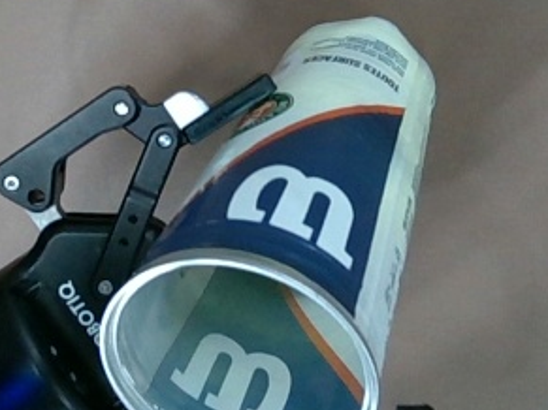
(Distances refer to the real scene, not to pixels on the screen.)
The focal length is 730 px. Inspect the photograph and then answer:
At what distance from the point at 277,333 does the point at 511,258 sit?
194 mm

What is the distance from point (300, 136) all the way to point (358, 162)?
20mm

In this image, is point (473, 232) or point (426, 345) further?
point (426, 345)

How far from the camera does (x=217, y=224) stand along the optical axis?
18.9cm

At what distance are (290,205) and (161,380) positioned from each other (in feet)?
0.24

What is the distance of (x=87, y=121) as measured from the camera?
0.26m

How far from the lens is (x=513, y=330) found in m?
0.42

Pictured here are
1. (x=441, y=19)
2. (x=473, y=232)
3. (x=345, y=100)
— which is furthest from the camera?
(x=473, y=232)

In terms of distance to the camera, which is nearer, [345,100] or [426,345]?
[345,100]

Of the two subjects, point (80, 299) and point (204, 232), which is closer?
point (204, 232)

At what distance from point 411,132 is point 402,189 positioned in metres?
0.04

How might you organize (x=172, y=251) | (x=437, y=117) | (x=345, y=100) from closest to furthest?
(x=172, y=251)
(x=345, y=100)
(x=437, y=117)

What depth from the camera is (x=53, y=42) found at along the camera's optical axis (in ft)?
1.29

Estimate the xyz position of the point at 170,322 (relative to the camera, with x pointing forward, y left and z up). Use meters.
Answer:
(0.235, 0.033, -0.037)

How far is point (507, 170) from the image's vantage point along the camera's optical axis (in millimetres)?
367

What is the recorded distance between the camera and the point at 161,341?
0.23 metres

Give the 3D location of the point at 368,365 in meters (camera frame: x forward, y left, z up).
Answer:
(0.186, -0.023, -0.040)

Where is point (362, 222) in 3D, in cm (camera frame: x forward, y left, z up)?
(20.8, -2.5, -0.5)

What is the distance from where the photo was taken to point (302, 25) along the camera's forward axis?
35.3 centimetres

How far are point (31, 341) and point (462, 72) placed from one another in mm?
225

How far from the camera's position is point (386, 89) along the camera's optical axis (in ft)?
0.91

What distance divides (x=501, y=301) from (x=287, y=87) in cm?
21.2

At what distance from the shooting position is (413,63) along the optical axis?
318mm
